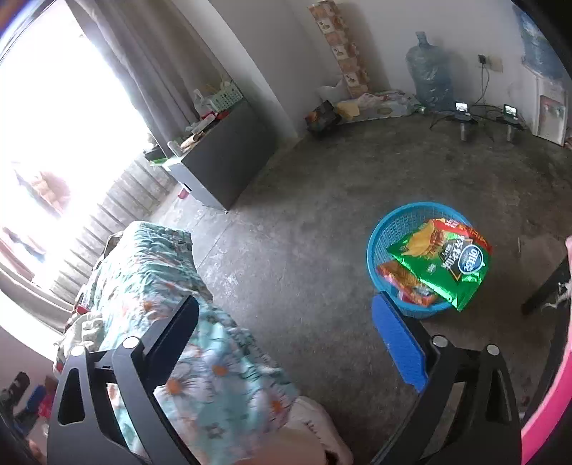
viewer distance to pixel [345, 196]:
0.868 m
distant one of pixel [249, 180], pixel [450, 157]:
Pixel [249, 180]
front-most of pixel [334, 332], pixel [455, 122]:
Pixel [334, 332]
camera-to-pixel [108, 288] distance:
0.312 m
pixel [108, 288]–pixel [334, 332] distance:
0.581 m
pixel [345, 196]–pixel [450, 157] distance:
0.516 m
